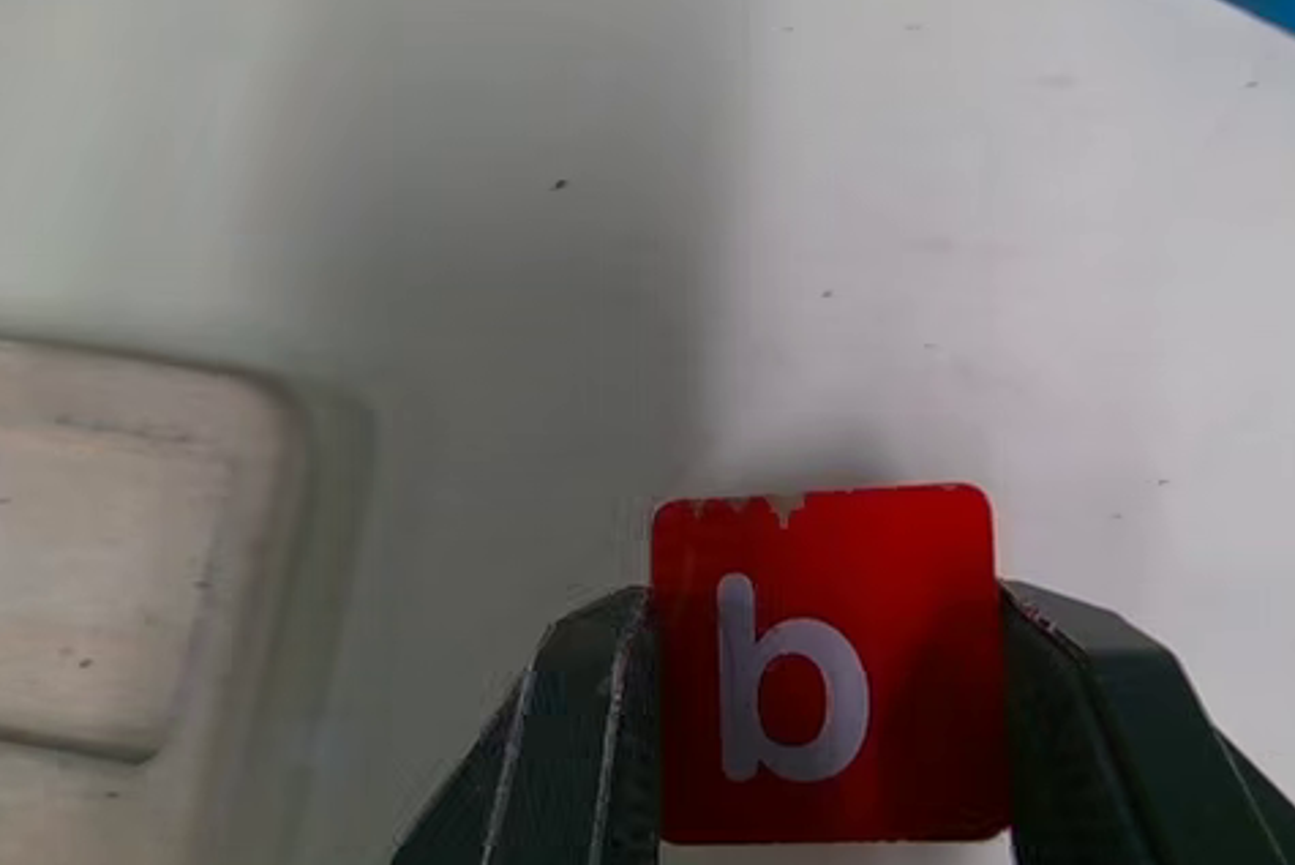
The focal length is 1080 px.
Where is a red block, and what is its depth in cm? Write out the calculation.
Position in the image: (830, 623)
Edges: (821, 496), (836, 839)
Apparent size = sqrt((836 - 821)^2 + (839 - 496)^2) = 343 px
Real size: about 3.0 cm
Depth = focal length * real size / apparent size = 1080 * 3.0 / 343 = 9.4 cm
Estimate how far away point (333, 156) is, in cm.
14.7
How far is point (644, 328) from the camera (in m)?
0.141
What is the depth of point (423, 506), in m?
0.136
